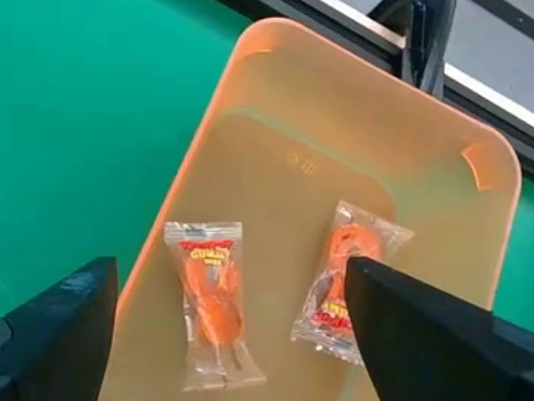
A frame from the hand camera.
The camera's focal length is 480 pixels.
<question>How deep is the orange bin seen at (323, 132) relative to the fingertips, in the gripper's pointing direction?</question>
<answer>139 millimetres</answer>
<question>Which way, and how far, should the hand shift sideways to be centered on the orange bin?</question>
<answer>51 millimetres right</answer>
